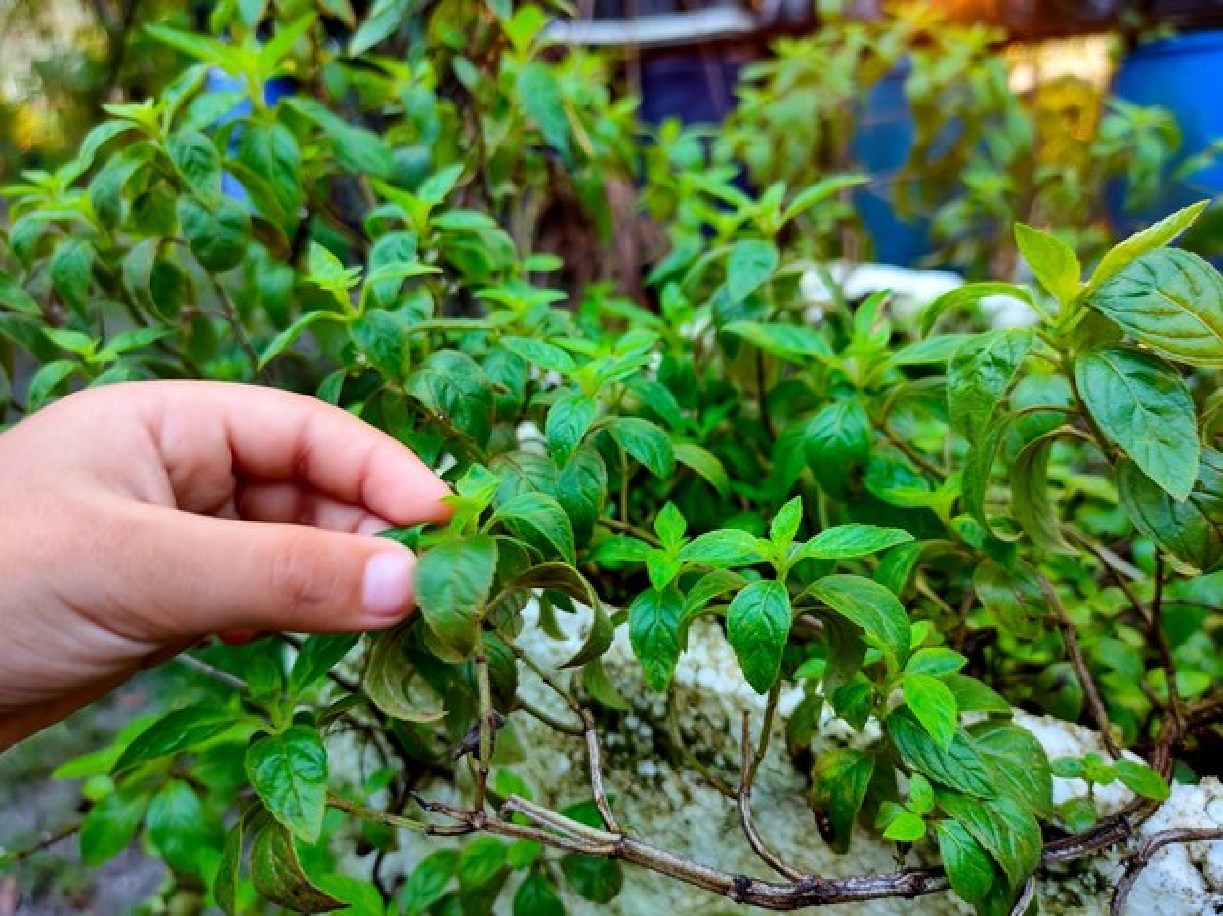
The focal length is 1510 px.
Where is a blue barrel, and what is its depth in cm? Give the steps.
Pixel: (887, 168)
Edge pixels: (882, 79), (895, 262)
Apparent size = √((895 - 882)² + (262 - 79)²) = 183 px
Real size ≈ 35.0 cm
Depth = focal length × real size / apparent size = 1510 × 35.0 / 183 = 288.8 cm
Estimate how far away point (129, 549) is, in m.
0.96
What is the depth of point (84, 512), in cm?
97.4
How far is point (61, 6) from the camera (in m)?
2.74
